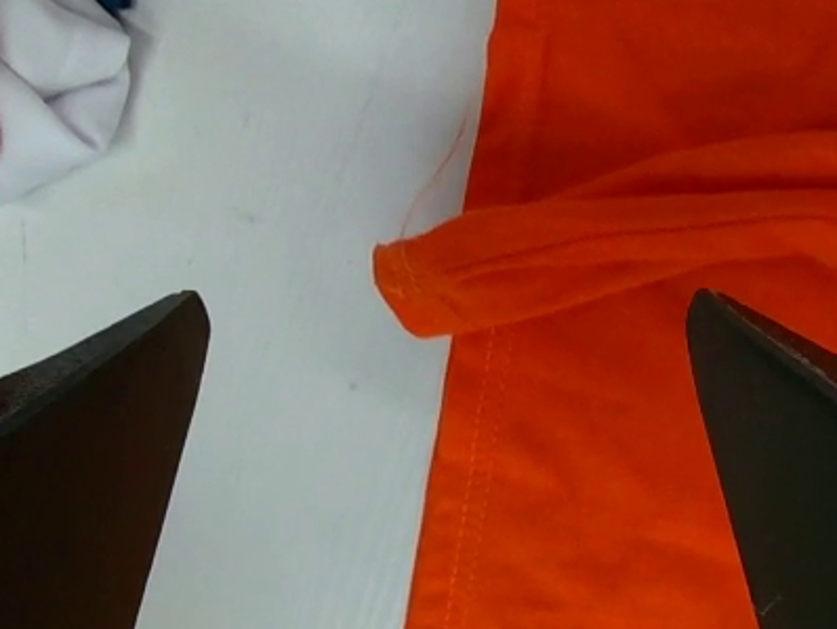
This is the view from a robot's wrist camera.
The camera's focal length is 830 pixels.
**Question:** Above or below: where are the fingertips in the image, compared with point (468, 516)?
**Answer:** The fingertips appear above point (468, 516) in the image.

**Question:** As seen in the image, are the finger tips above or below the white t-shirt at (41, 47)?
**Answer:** The finger tips appear below the white t-shirt at (41, 47) in the image.

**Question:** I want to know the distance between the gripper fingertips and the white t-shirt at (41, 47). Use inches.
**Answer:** It's 7.2 inches.

